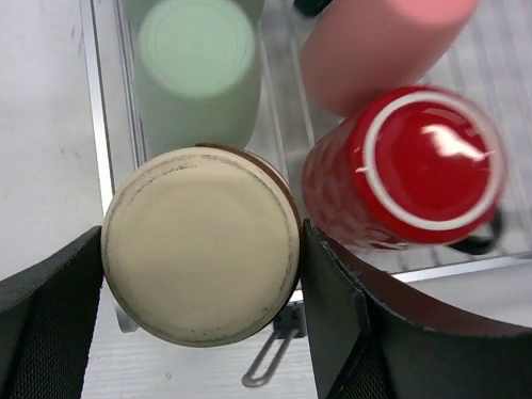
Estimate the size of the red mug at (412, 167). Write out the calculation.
True size ≈ 11.1 cm
Endpoints: (305, 162), (506, 172)
Apparent size = sqrt((506 - 305)^2 + (172 - 162)^2) = 201 px
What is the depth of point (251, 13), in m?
0.278
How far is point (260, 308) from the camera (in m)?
0.135
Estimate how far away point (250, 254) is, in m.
0.133
